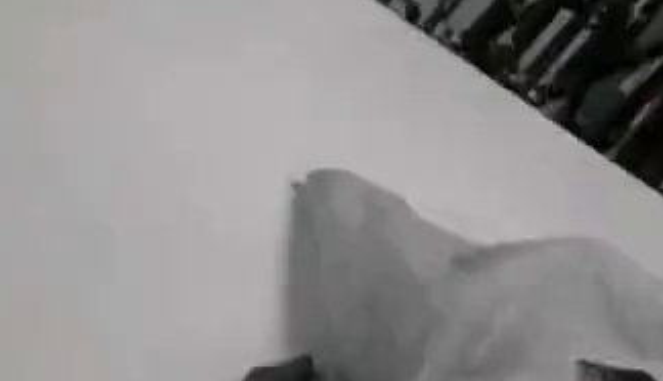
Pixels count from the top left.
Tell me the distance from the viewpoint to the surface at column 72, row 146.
24.4 centimetres.
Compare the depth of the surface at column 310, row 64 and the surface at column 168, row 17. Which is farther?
The surface at column 310, row 64.
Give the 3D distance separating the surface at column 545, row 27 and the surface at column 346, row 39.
83.6 centimetres.
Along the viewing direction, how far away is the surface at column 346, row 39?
48.2 centimetres.
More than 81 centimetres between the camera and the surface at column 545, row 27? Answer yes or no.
Yes.
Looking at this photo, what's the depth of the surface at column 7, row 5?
27.8 centimetres.
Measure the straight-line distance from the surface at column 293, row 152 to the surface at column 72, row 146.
11.1 centimetres.
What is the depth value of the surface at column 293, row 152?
32.9 centimetres.
